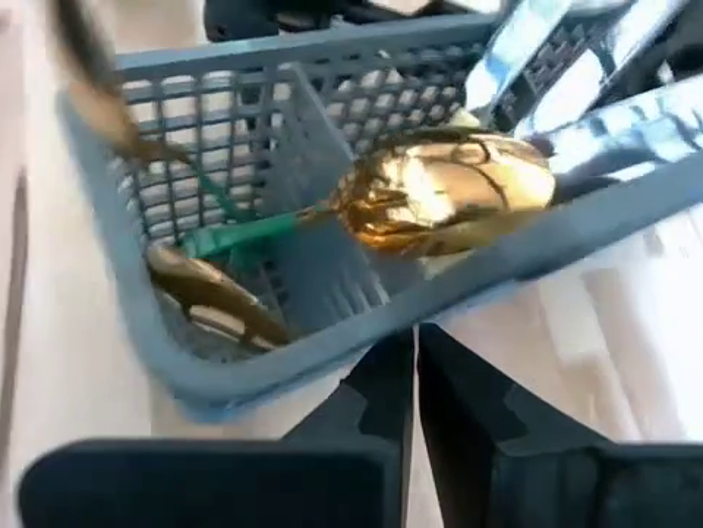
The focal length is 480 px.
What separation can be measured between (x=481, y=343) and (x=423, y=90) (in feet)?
0.47

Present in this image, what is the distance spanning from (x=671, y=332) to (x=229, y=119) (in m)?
0.31

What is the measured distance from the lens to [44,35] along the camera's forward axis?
258 mm

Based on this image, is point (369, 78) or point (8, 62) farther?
point (8, 62)

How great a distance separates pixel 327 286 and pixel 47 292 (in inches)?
5.13

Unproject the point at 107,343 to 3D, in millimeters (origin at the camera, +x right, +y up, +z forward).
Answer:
(-108, -35, 215)

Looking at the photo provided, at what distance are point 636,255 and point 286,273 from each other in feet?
0.84

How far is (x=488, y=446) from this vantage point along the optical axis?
0.06 m

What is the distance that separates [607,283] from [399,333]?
0.27 meters

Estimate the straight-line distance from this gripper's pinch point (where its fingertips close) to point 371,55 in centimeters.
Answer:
11.7

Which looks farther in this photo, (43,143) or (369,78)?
(43,143)

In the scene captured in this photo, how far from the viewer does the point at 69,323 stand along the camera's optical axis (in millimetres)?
214

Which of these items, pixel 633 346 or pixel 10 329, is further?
pixel 633 346

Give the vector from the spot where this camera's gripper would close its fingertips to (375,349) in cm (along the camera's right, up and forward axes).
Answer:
(-1.1, 0.2, -2.1)

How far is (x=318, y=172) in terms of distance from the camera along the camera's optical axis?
0.548 ft

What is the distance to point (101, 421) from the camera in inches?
8.05

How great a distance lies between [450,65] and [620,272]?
0.680ft

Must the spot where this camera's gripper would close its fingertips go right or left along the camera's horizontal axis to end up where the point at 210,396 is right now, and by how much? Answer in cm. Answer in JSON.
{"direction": "left", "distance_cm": 4.3}

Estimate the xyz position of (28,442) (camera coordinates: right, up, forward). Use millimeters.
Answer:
(-125, -69, 189)

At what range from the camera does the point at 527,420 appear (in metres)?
0.06

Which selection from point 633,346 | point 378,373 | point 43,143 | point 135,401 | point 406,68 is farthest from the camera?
point 633,346

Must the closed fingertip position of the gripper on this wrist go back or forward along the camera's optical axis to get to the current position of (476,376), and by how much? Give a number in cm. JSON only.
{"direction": "back", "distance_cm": 3.2}

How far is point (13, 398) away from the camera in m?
0.20

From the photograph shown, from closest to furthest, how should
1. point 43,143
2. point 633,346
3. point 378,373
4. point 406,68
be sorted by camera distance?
1. point 378,373
2. point 406,68
3. point 43,143
4. point 633,346

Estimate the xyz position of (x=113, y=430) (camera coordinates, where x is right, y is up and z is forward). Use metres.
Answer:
(-0.100, -0.070, 0.205)

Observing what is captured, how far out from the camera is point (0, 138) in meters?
0.23

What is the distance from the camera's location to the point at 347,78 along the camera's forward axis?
0.595 ft
